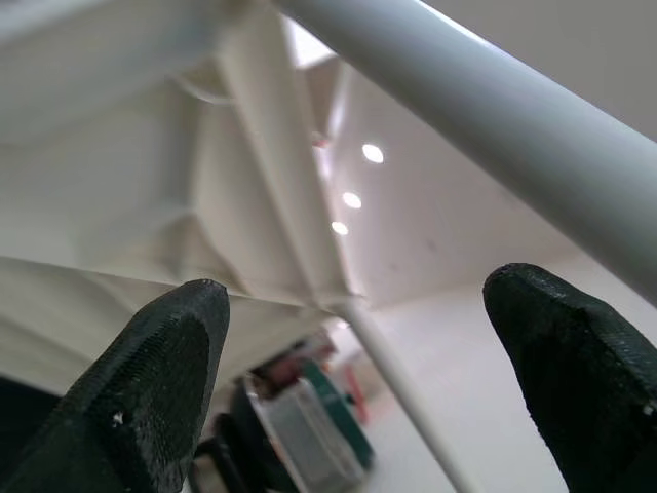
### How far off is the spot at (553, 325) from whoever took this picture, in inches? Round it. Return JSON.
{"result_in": 3}

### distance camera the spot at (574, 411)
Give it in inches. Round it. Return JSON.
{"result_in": 3}

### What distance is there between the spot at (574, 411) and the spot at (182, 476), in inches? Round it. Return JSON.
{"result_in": 3}

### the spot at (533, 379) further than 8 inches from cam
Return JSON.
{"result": false}

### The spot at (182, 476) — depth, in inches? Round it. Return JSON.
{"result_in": 3}

